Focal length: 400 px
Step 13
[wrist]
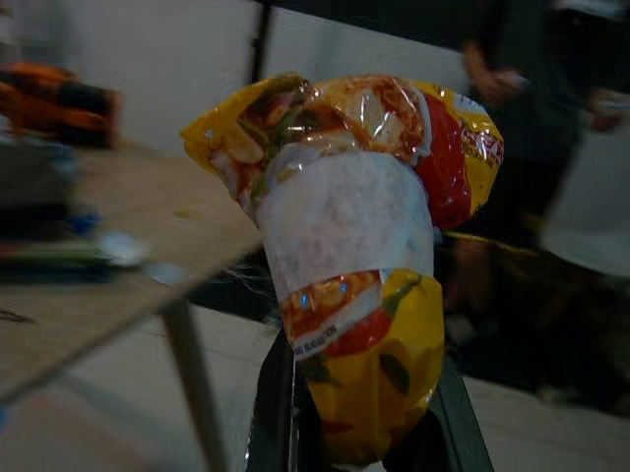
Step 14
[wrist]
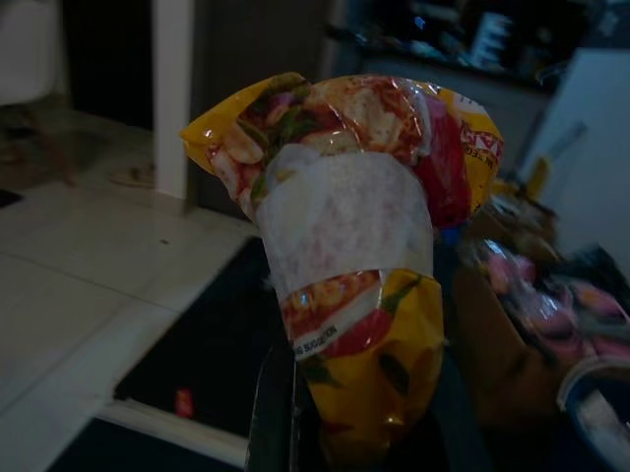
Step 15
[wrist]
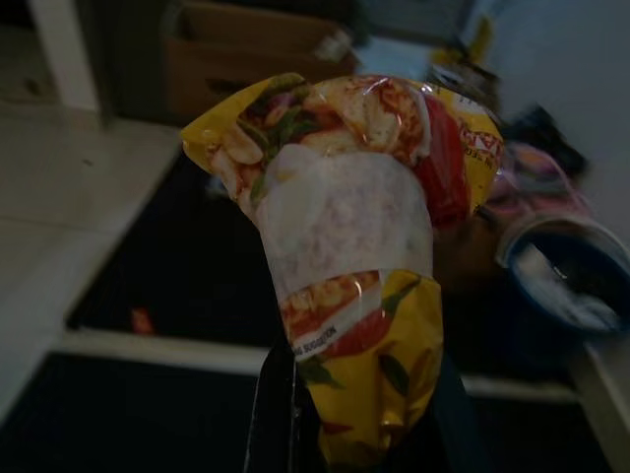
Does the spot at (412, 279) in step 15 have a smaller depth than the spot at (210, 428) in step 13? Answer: yes
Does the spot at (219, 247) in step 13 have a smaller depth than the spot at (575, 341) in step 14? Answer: yes
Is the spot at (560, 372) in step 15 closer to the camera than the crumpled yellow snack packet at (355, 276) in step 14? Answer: no
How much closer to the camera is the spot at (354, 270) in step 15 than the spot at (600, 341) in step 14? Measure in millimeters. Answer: 874 mm
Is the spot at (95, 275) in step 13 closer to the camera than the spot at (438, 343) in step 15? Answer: no
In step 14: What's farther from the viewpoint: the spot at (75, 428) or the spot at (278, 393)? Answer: the spot at (75, 428)
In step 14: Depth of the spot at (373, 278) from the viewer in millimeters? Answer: 60 mm
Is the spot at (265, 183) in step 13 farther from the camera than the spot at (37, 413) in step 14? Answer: no
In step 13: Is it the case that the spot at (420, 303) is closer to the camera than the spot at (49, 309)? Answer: yes
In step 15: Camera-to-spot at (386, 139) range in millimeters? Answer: 72 mm
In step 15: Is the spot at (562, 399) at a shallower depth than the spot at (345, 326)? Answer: no
